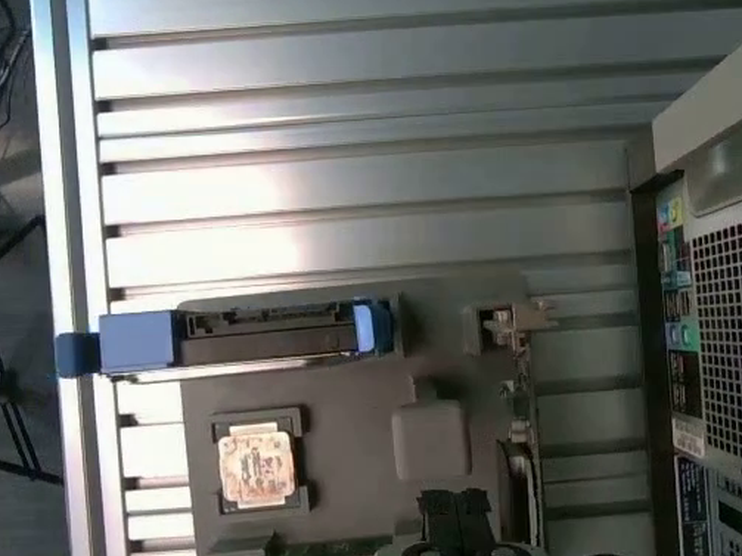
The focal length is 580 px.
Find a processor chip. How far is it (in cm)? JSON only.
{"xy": [255, 453], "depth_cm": 34.2}
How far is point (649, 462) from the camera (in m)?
0.355
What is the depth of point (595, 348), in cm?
36.6
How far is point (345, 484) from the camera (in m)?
0.354
